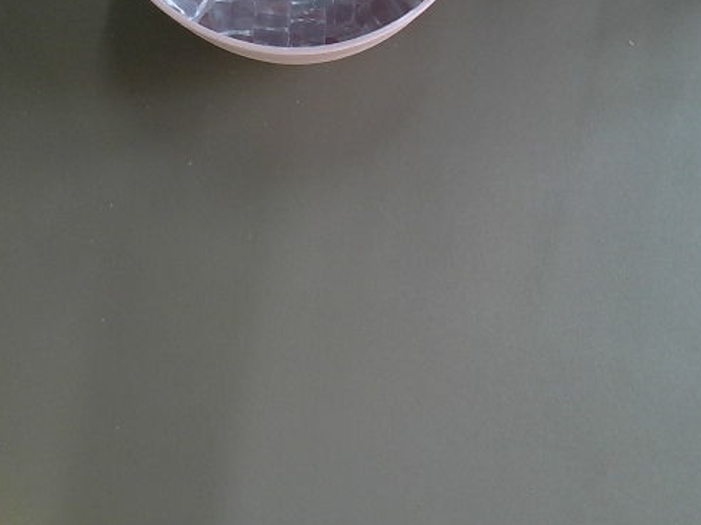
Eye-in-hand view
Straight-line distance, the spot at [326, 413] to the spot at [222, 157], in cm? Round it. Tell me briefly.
The estimated distance from the spot at [222, 157] to the spot at [326, 413] is 17 centimetres.
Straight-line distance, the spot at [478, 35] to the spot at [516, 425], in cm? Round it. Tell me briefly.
The estimated distance from the spot at [516, 425] to the spot at [478, 35] is 24 centimetres.
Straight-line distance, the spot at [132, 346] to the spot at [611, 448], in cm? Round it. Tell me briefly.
The estimated distance from the spot at [611, 448] to the spot at [132, 346] is 29 centimetres.
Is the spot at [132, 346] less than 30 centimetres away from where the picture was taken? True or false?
False
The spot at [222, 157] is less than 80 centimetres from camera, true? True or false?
True
